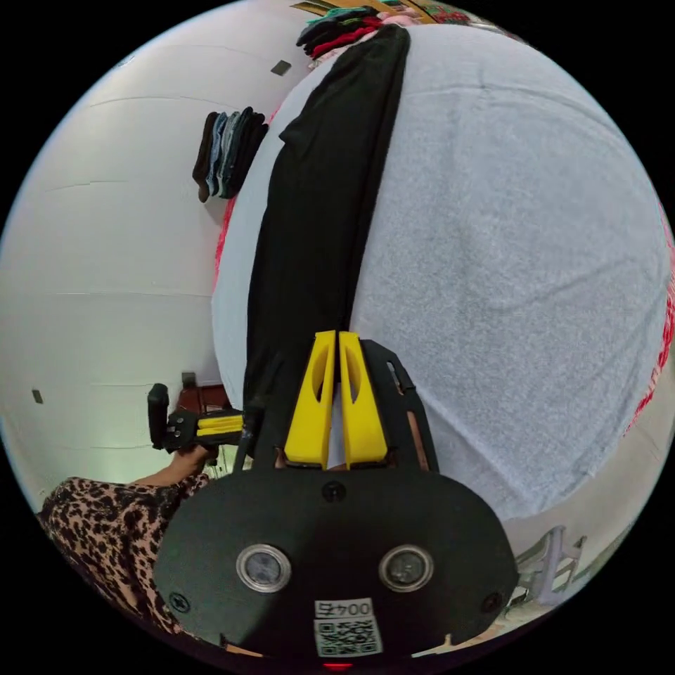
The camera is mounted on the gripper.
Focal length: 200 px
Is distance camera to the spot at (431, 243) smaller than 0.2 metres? yes
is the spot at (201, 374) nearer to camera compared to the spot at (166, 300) no
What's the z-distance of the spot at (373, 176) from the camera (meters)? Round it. approximately 0.16 metres
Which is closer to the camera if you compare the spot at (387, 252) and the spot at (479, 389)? the spot at (479, 389)
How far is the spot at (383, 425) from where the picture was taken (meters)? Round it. approximately 0.07 metres
